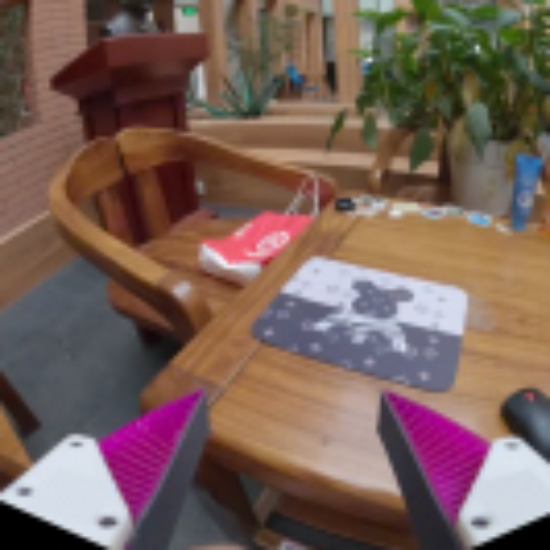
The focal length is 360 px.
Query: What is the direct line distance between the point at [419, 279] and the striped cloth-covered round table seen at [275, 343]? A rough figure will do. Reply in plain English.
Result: I can't see the striped cloth-covered round table here.
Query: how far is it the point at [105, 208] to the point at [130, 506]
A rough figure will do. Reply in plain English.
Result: As the crow flies, the point at [105, 208] to the point at [130, 506] is 103cm.
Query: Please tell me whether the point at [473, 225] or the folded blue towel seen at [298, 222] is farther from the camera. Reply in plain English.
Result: I can't see the folded blue towel here.
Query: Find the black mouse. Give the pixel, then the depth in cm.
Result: [535, 423], 25cm
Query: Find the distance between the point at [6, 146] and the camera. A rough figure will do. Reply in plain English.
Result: From the viewpoint of this photo, the point at [6, 146] is 142cm away.
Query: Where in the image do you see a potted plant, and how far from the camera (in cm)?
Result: [461, 59], 87cm
